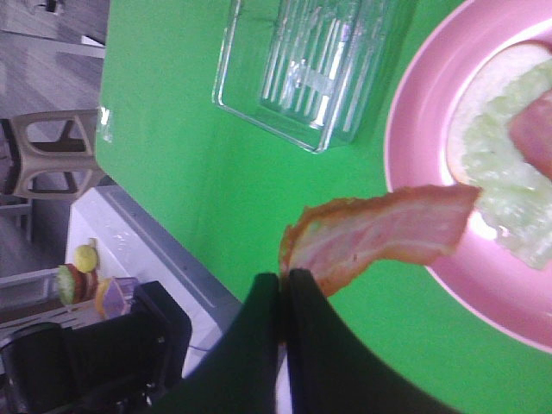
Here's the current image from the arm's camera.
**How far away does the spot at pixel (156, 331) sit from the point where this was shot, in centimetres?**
52.5

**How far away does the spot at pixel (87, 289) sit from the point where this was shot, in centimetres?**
125.1

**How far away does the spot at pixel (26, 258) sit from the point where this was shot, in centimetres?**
320.7

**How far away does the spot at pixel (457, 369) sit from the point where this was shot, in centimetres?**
30.6

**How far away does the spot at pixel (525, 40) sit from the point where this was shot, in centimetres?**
25.8

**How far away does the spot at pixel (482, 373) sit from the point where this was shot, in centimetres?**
29.4

